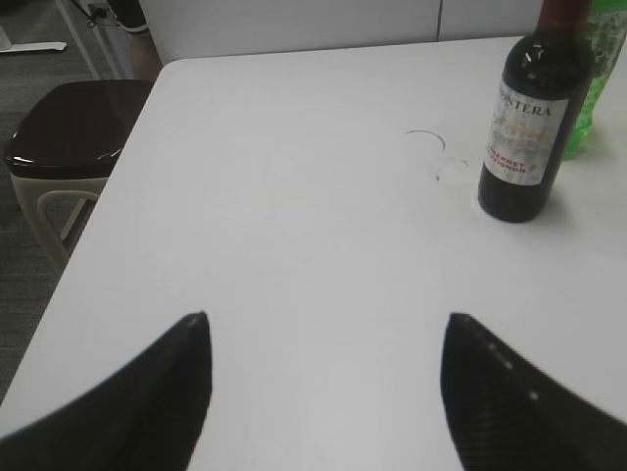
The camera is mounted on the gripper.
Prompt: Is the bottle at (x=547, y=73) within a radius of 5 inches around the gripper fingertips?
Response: No.

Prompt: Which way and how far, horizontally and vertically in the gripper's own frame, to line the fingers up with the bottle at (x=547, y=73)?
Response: 6.0 inches to the right, 2.0 inches up.

